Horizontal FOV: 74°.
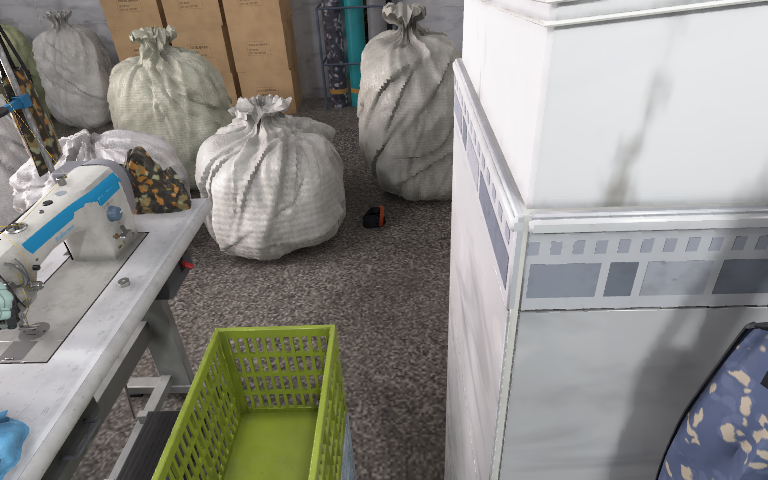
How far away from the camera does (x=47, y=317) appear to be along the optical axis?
1.134 meters

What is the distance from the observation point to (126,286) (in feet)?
3.994

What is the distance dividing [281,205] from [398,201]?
2.992 feet

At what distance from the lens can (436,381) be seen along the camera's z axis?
1.904 metres

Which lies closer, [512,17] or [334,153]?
[512,17]

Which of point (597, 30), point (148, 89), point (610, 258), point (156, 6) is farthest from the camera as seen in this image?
point (156, 6)

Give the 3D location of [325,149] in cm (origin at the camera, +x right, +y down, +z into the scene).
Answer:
(-29.2, -45.1, 253.8)

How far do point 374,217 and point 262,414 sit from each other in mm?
1586

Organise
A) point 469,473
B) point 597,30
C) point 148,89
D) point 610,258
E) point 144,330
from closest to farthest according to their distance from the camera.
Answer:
point 597,30 < point 610,258 < point 469,473 < point 144,330 < point 148,89

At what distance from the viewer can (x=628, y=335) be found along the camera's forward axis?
495 millimetres

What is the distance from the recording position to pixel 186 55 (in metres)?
3.134

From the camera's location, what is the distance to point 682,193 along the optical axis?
1.386 ft

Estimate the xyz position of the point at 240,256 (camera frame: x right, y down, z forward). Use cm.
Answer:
(-75.5, 8.7, 268.1)

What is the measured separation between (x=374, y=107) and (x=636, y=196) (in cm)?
250.8

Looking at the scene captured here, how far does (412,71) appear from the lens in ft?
8.830

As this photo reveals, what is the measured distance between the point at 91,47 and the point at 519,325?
486.6cm

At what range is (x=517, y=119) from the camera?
1.516 ft

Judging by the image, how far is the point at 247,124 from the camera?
258.2 centimetres

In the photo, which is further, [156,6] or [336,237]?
[156,6]

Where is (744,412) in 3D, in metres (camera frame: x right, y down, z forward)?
(0.277, 0.133, 0.391)

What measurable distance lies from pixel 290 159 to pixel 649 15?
2.136 m

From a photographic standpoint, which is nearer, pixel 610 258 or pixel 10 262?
pixel 610 258

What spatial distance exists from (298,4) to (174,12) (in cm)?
104.6
